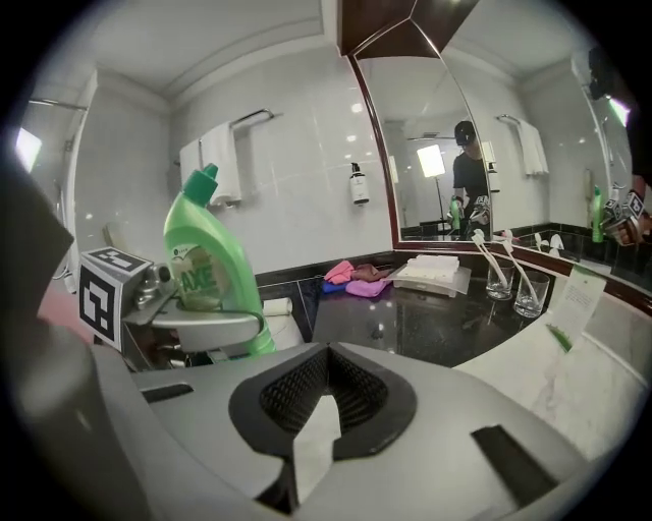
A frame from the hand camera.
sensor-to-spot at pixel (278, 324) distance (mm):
660
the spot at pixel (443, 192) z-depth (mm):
536
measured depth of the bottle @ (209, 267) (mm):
124
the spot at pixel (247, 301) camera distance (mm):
139
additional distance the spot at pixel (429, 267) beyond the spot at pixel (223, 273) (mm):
357
